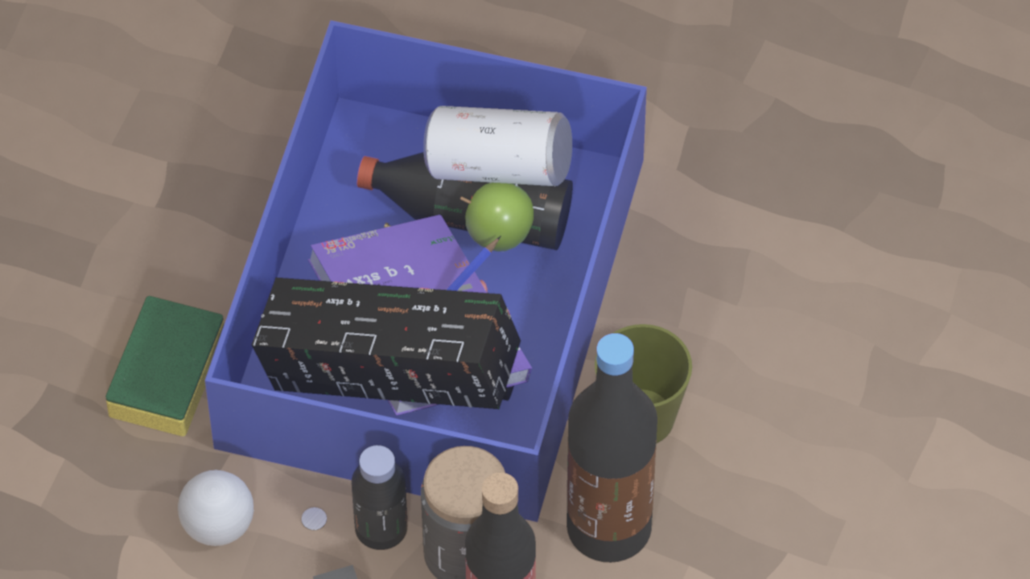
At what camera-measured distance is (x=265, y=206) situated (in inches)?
147.63

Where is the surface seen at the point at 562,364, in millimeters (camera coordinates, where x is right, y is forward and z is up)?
(41, 3661, -66)

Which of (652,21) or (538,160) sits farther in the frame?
(652,21)

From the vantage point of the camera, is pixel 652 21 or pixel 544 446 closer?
pixel 544 446

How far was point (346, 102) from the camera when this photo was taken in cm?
395.2

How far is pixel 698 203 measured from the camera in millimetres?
3894

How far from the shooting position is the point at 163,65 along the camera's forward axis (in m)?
3.979

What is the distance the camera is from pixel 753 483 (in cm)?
373.4

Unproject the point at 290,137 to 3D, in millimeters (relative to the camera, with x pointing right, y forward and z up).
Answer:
(-203, 3789, 137)

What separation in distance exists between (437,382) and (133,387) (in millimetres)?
302

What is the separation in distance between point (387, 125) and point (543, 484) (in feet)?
1.412

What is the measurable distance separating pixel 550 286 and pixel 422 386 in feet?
0.827

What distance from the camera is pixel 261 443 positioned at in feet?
12.215

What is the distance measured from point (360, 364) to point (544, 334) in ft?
0.805

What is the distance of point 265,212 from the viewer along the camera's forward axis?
147.49 inches

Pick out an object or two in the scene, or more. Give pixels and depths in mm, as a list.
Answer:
- bottle [611, 459]: 3537 mm
- box [387, 342]: 3615 mm

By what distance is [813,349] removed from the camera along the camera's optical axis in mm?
3809
